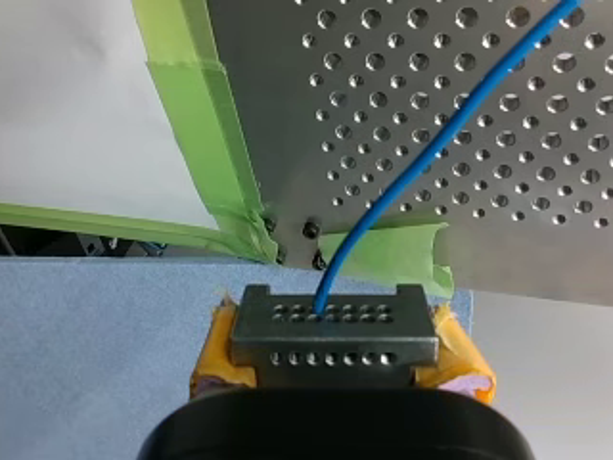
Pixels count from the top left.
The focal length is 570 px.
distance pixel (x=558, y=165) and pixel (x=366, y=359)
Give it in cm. It's about 20.9 centimeters.
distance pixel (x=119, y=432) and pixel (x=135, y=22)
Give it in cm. It's about 40.6 centimeters.
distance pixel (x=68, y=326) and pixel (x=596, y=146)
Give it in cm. It's about 40.3 centimeters.
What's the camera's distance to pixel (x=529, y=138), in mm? Depth: 274 millimeters.
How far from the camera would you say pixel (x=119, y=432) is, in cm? Pixel (x=119, y=432) sits about 55.4 centimeters away.
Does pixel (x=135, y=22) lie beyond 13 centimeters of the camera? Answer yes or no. yes
